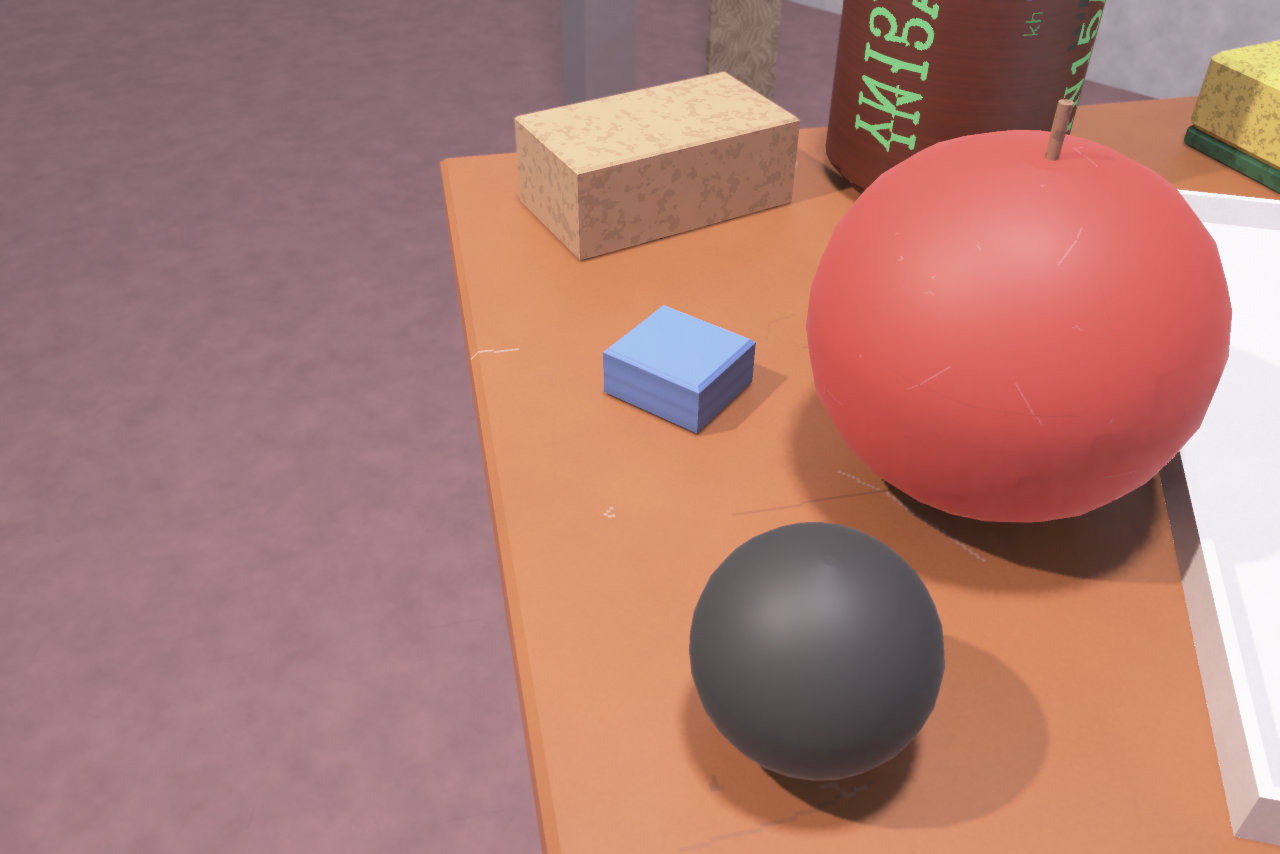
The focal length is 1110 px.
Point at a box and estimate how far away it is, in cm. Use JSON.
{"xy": [655, 162], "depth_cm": 29.8}
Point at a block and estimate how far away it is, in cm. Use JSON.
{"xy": [679, 367], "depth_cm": 24.5}
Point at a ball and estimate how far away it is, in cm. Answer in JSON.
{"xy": [817, 651], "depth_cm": 15.6}
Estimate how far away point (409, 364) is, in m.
1.852
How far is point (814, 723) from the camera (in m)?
0.157
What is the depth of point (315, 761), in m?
1.261
